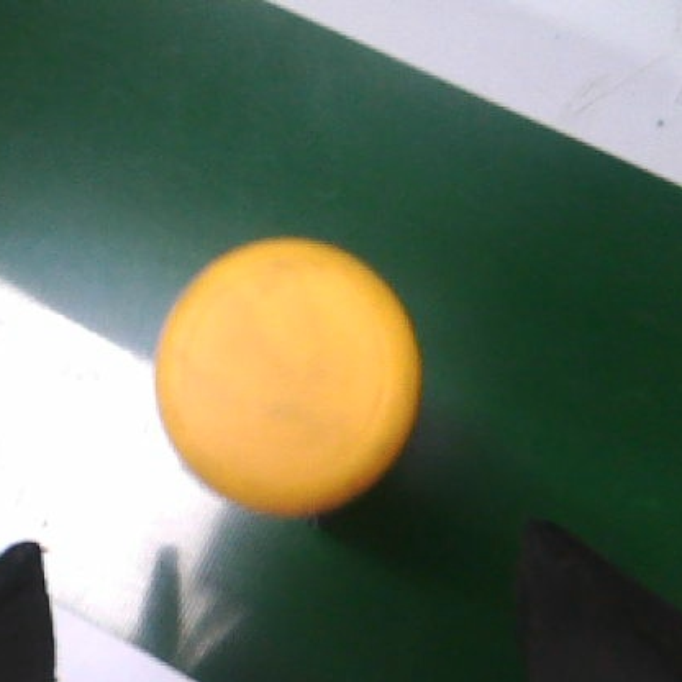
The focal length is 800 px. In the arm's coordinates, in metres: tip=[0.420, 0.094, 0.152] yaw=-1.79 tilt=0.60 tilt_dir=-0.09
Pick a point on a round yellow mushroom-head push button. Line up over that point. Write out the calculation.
Round yellow mushroom-head push button: pixel (289, 369)
Spot straight below the gripper: (313, 584)
Error right in the image ≈ 0.002 m
Error up in the image ≈ 0.028 m
Image right, in the arm's axes = (cos(yaw), sin(yaw)) = (cos(-1.79), sin(-1.79)) = (-0.217, -0.976)
Image up, in the arm's axes = (-sin(yaw), cos(yaw)) = (0.976, -0.217)
Move = error right · image right + error up · image up = 0.002 · (-0.217, -0.976) + 0.028 · (0.976, -0.217) = (0.027, -0.008) m
Target = tip + move = (0.420, 0.094) + (0.027, -0.008) = (0.447, 0.086) m
Length of the move = √(0.027² + (-0.008)²) = 0.028 m
Lined up already (within 0.02 m)? 0.028 ≥ 0.02, so no
